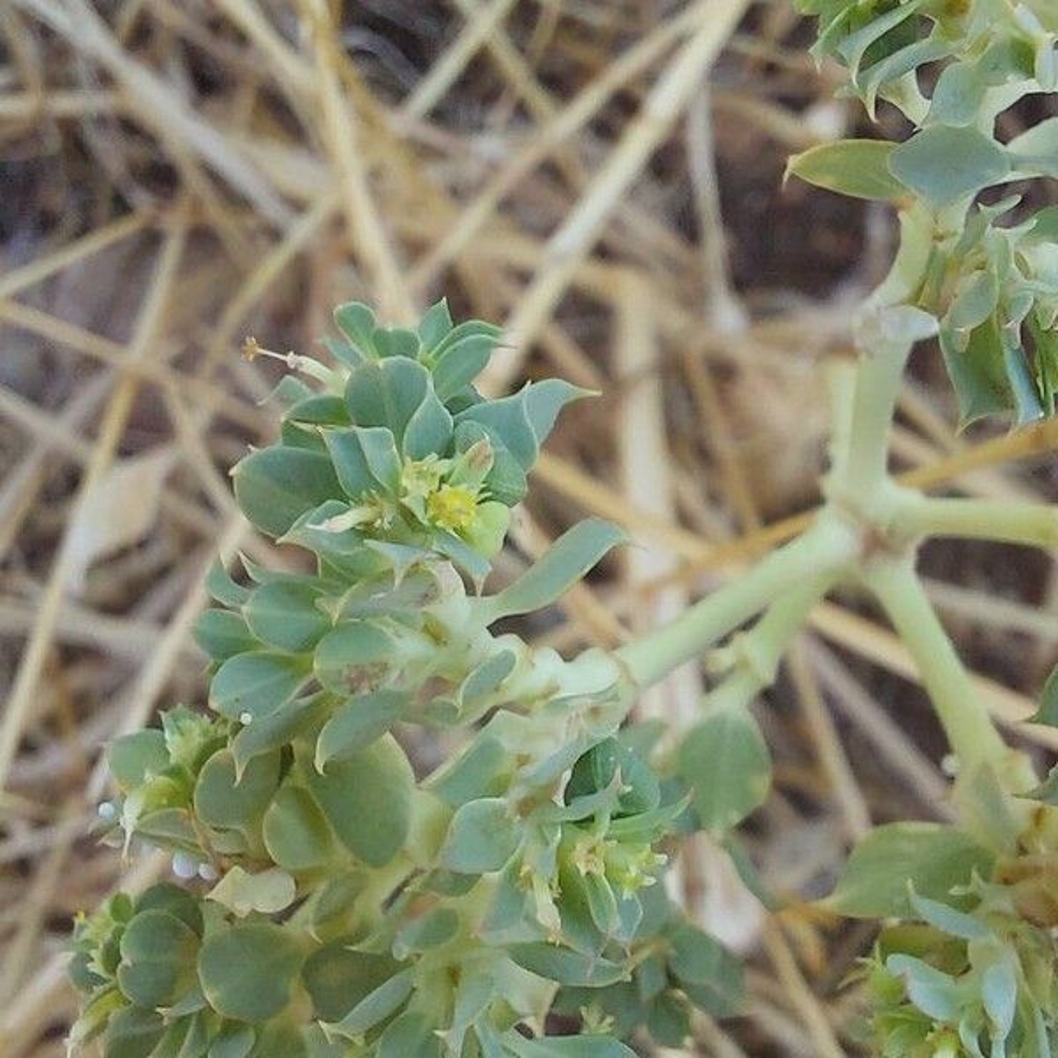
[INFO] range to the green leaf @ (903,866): 20 cm.
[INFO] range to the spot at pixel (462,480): 17 cm.
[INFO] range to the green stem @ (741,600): 22 cm.
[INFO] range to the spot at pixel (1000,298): 18 cm.
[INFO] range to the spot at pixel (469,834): 18 cm.
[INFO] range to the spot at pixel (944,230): 19 cm.
